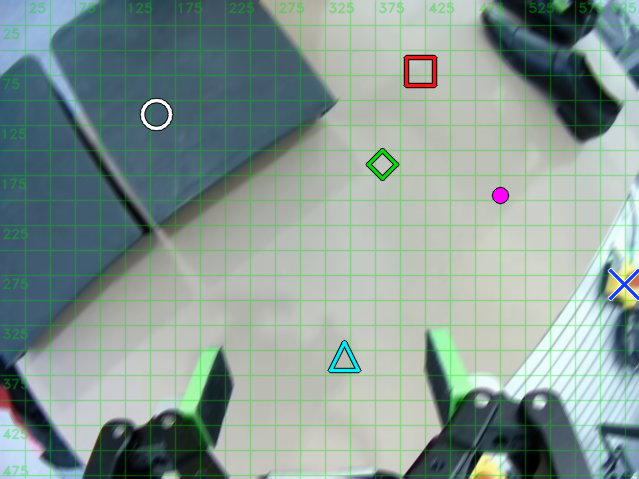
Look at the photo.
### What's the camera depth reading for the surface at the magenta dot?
42.7 cm

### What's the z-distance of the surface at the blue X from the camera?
53.0 cm

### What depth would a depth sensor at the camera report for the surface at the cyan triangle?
36.7 cm

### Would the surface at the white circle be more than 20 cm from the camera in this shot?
yep

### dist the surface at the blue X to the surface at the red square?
56.4 cm

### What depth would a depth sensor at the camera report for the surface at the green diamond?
40.9 cm

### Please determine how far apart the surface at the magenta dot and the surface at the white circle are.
41.1 cm

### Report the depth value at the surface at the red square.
44.3 cm

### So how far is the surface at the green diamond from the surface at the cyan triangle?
22.0 cm

